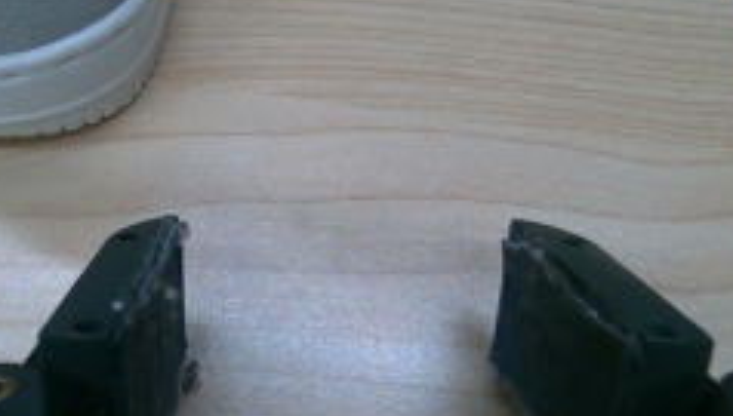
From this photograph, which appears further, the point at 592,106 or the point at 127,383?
the point at 592,106

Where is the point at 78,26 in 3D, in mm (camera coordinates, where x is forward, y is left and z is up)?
(108, 48, 30)

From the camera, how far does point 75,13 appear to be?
10.6cm

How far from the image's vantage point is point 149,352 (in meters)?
0.07

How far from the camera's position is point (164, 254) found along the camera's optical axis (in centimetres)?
8.2

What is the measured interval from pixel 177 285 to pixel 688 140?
105 millimetres

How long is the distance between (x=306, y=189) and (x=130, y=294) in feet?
0.19

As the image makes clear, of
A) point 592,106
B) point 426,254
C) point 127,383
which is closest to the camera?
point 127,383

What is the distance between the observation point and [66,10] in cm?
10.5

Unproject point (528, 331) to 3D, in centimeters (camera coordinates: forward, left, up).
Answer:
(8.7, -2.0, -1.6)

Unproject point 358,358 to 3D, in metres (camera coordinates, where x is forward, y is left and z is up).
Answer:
(0.108, 0.001, -0.024)

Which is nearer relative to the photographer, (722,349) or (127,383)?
(127,383)

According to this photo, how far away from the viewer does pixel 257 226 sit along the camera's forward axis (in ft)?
0.39

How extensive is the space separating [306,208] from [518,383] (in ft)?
0.16

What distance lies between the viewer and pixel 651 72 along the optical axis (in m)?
0.15

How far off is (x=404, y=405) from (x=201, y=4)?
0.10 meters

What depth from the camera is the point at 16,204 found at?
0.378ft

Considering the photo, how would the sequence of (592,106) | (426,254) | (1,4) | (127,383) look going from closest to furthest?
1. (127,383)
2. (1,4)
3. (426,254)
4. (592,106)

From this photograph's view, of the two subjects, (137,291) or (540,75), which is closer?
(137,291)

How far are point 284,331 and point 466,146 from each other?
2.05 inches

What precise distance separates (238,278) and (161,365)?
1.43 inches

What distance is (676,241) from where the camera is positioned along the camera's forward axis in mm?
127

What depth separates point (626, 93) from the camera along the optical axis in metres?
0.15
